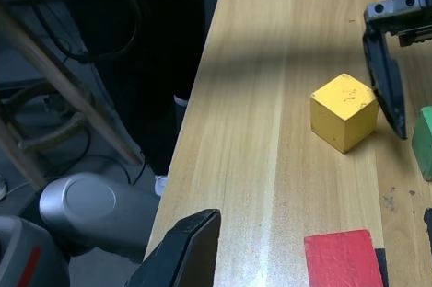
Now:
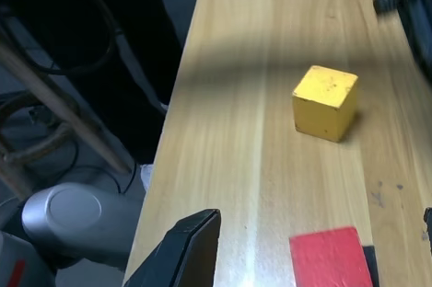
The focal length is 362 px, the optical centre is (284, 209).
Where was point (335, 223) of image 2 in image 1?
[348, 226]
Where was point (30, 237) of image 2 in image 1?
[47, 225]
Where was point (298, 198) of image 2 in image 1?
[312, 198]
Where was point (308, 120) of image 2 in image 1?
[324, 123]
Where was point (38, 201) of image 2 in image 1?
[55, 190]
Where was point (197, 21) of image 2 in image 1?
[218, 19]
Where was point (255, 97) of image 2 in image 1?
[273, 98]
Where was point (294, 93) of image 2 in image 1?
[312, 95]
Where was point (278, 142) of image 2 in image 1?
[294, 142]
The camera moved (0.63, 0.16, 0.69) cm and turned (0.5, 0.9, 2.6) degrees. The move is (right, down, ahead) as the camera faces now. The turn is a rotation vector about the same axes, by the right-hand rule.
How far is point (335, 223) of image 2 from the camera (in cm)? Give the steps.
In image 1: (348, 226)
Lens distortion: small
With the camera's turn undone = (348, 226) rotated by (-0.5, -0.9, -2.6) degrees = (343, 226)
Parallax in x = 343 − 335 = 8 px, too small to triangulate
Estimated depth ≈ 24.9 cm
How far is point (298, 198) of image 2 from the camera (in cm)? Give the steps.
In image 1: (312, 198)
Lens distortion: small
With the camera's turn undone = (312, 198) rotated by (-0.5, -0.9, -2.6) degrees = (306, 200)
Parallax in x = 306 − 298 = 8 px, too small to triangulate
Estimated depth ≈ 26.4 cm
